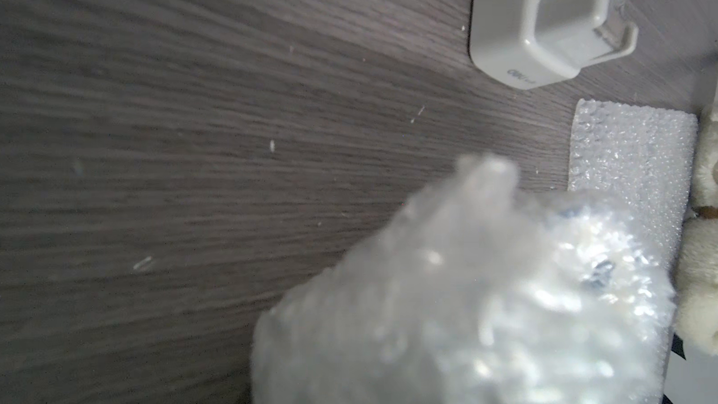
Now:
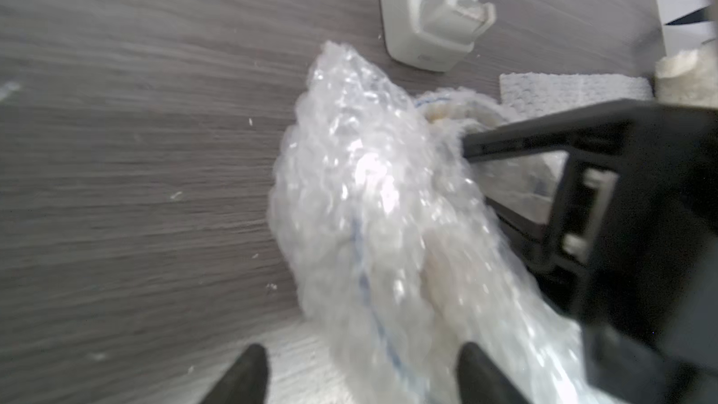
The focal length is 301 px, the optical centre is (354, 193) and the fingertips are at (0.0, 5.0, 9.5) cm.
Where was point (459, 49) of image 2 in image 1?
[564, 73]
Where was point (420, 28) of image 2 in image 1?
[532, 37]
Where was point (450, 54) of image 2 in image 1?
[549, 76]
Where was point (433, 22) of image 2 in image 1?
[555, 36]
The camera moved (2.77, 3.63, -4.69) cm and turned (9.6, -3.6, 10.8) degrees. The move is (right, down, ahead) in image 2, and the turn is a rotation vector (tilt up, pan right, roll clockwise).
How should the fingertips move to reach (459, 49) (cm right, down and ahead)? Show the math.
Match in image 1: (564, 73)
Lens distortion: small
Without the rotation = (564, 73) rotated by (-9.6, 3.6, -10.8) degrees = (557, 87)
Disparity in x = 557 − 459 = 98 px
Pixels from centre = 557 − 354 = 203 px
Depth = (focal length × move right − pixels from centre × move ahead) / disparity = (301 × 2.77 − 203 × (-4.69)) / 98 = (833.77 − (-952.07)) / 98 = 1785.84 / 98 = 18.2 cm
Right of the camera ≈ 6.3 cm
Down from the camera ≈ -8.2 cm
Offset = (right, down, depth) − fingertips = (6.3, -8.2, 18.2) − (0.0, 5.0, 9.5) = (6.3, -13.2, 8.7) cm
If I closed now, would that point be between the fingertips? no
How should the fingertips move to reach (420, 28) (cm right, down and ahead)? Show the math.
Match in image 1: (532, 37)
Lens distortion: small
Without the rotation = (532, 37) rotated by (-9.6, 3.6, -10.8) degrees = (516, 62)
Disparity in x = 516 − 420 = 96 px
Pixels from centre = 516 − 354 = 162 px
Depth = (focal length × move right − pixels from centre × move ahead) / disparity = (301 × 2.77 − 162 × (-4.69)) / 96 = (833.77 − (-759.78)) / 96 = 1593.55 / 96 = 16.6 cm
Right of the camera ≈ 3.6 cm
Down from the camera ≈ -8.5 cm
Offset = (right, down, depth) − fingertips = (3.6, -8.5, 16.6) − (0.0, 5.0, 9.5) = (3.6, -13.5, 7.1) cm
If I closed now, would that point be between the fingertips? no
